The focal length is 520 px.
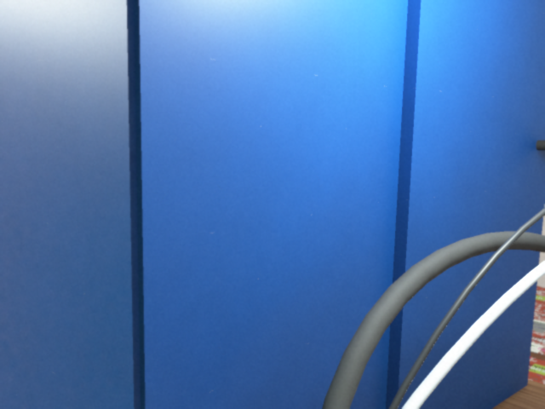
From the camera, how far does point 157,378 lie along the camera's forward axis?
0.238 meters

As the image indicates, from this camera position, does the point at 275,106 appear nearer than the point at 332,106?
Yes

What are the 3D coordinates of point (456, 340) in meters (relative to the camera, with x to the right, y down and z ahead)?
(0.161, 0.119, 0.461)

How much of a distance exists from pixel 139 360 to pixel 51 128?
0.120 metres

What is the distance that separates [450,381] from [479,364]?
5.2 cm

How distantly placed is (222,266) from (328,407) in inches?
3.39

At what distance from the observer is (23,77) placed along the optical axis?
0.272 m

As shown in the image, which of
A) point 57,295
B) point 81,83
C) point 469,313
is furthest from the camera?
point 469,313

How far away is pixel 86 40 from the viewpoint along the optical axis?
0.756ft

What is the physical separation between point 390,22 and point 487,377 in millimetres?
352

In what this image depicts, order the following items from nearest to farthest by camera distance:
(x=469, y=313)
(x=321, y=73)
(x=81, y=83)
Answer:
1. (x=81, y=83)
2. (x=321, y=73)
3. (x=469, y=313)

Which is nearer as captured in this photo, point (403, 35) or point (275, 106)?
point (275, 106)

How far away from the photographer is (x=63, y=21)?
24.1 cm

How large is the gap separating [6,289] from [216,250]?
0.472 feet

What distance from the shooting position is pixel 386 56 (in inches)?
14.25

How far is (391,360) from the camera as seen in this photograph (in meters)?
0.414

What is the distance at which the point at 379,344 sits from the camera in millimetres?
401

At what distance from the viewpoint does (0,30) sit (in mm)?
284

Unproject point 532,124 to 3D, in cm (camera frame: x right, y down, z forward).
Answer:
(25.1, -7.7, 50.7)

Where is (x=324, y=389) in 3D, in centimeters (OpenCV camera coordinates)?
(3.4, 12.2, 34.7)

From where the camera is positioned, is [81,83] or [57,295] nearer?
[81,83]

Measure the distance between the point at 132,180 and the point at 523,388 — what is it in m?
0.530

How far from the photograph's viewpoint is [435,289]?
1.407 feet
